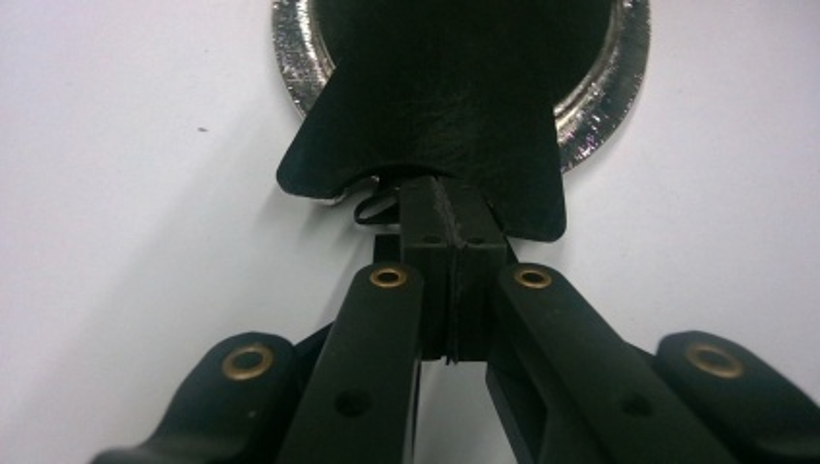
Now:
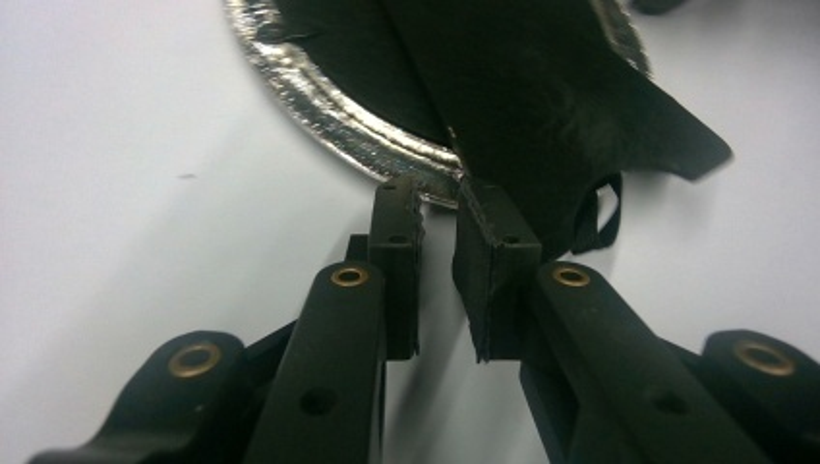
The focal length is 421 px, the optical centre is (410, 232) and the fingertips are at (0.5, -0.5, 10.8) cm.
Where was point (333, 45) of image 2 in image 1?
[343, 24]
